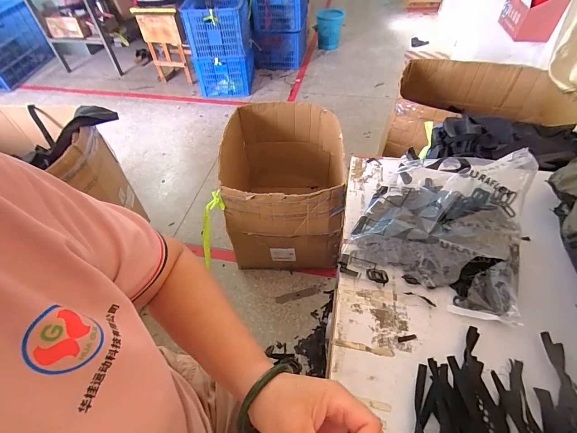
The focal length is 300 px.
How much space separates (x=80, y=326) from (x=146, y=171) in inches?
70.63

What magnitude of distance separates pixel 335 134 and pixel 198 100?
1386 millimetres

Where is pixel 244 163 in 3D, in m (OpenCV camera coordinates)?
(-0.227, -0.273, 1.557)

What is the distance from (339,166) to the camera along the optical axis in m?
1.463

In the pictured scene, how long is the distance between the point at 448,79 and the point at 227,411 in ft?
5.410

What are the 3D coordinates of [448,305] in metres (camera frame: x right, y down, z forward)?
(0.251, 0.140, 0.475)

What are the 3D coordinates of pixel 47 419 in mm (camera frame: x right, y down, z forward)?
(-149, 126, 188)

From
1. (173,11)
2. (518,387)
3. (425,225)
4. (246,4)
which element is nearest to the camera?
(518,387)

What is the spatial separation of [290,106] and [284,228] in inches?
22.68

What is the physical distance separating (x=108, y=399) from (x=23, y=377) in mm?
60

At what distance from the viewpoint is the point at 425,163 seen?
1.805 ft

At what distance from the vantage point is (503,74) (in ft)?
4.470

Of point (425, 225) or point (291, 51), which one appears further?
point (291, 51)

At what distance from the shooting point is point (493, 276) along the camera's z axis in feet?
1.522

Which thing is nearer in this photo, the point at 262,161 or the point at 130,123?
the point at 262,161

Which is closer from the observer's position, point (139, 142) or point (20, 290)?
point (20, 290)

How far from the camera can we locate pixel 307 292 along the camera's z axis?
1.295 meters

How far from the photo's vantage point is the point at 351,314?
0.479 meters

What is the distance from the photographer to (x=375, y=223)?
1.823ft

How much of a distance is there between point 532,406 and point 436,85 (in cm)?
151.4

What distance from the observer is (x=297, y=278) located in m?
1.339

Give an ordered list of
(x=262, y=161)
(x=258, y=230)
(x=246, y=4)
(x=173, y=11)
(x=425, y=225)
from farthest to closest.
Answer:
(x=246, y=4)
(x=173, y=11)
(x=262, y=161)
(x=258, y=230)
(x=425, y=225)

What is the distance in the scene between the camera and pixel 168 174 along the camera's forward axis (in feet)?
5.832
